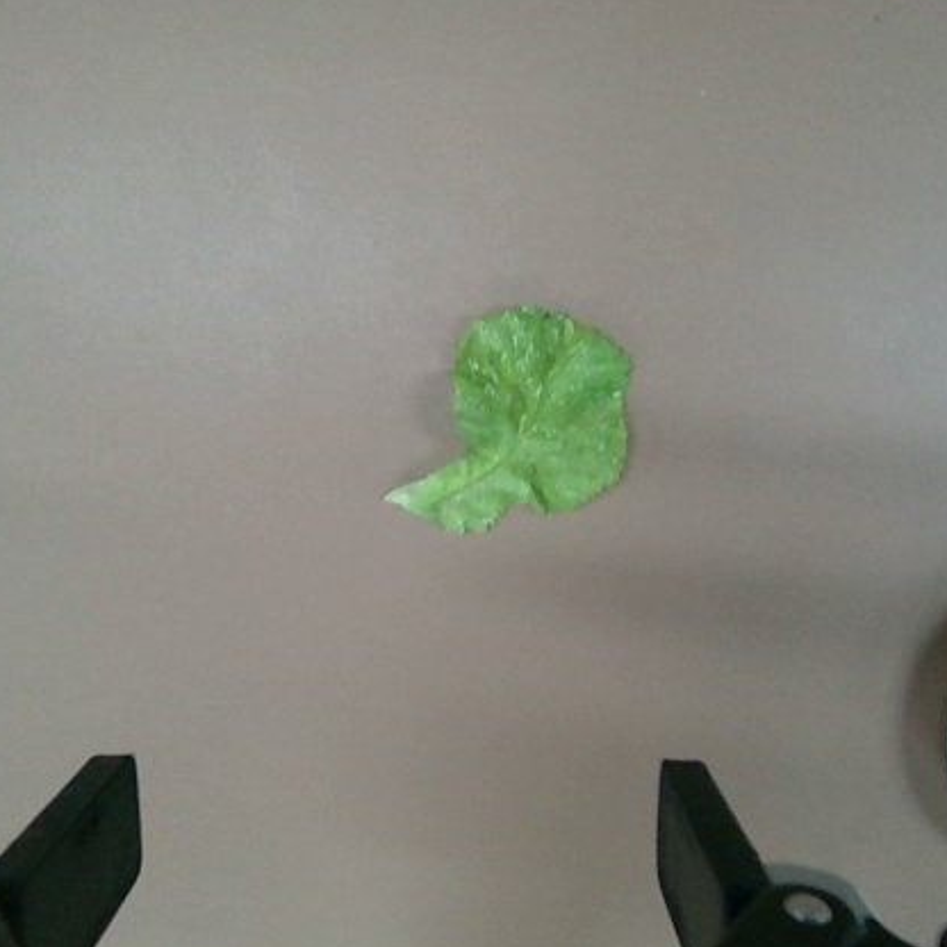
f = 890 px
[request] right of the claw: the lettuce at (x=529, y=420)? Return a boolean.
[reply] True
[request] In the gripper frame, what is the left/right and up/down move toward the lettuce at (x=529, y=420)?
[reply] Right 0.057 metres, up 0.063 metres.
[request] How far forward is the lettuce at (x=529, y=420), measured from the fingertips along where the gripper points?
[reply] 0.391 metres.
